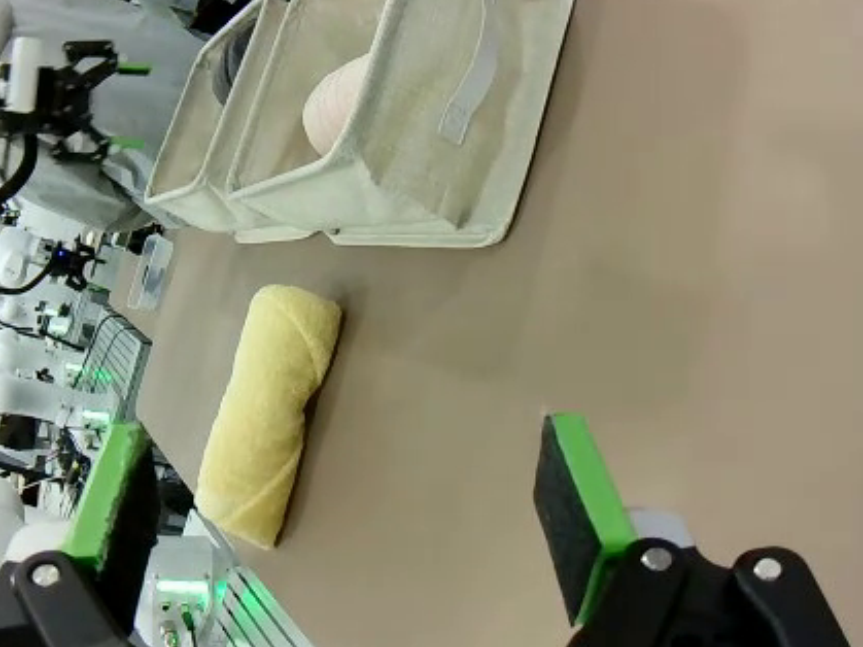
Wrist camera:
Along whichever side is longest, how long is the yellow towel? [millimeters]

around 211 millimeters

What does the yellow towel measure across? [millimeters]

It measures about 71 millimeters.

